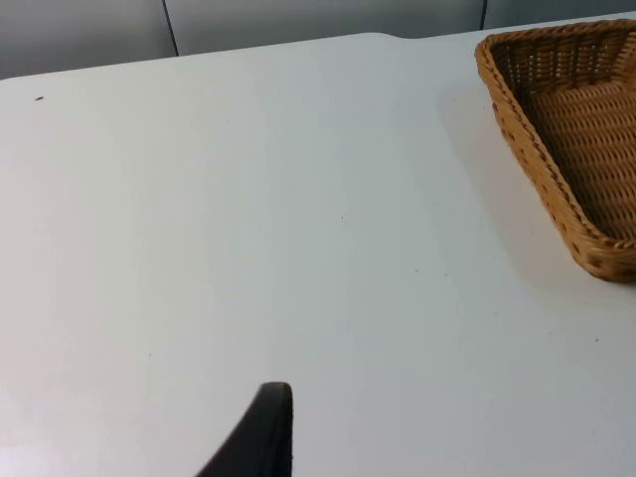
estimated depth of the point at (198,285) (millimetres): 508
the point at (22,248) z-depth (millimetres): 549
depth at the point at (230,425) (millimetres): 422
